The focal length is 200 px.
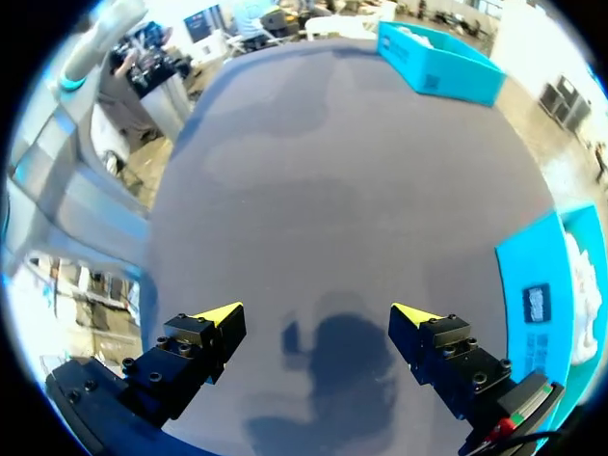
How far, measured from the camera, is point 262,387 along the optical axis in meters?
0.206

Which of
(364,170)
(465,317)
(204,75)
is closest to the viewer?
(465,317)

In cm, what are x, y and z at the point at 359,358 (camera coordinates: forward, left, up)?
(20.4, -6.6, -15.9)

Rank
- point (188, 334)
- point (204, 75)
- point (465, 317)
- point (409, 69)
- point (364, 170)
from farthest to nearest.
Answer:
point (204, 75), point (409, 69), point (364, 170), point (465, 317), point (188, 334)

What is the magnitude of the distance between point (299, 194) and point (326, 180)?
0.046m

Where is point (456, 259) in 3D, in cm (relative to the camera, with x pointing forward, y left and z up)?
(22.2, -21.1, -4.3)

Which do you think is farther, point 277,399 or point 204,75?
point 204,75

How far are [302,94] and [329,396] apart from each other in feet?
1.900

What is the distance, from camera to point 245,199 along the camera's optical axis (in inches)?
12.52

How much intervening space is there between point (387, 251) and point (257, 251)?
178 millimetres

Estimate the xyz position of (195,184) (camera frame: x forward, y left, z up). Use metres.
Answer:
(0.357, 0.218, 0.087)

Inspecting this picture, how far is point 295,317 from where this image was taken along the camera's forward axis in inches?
9.34

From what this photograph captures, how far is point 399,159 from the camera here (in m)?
0.298

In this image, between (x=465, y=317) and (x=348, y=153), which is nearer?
(x=465, y=317)

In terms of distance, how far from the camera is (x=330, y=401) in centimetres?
18.6

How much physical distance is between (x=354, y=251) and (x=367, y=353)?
134 mm

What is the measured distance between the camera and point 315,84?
428 millimetres

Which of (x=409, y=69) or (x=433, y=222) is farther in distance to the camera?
(x=409, y=69)

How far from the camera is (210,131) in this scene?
0.421m

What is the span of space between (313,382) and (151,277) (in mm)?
333

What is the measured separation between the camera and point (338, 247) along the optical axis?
0.858 ft

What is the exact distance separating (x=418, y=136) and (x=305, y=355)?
0.408 m

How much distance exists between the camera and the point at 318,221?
11.06 inches
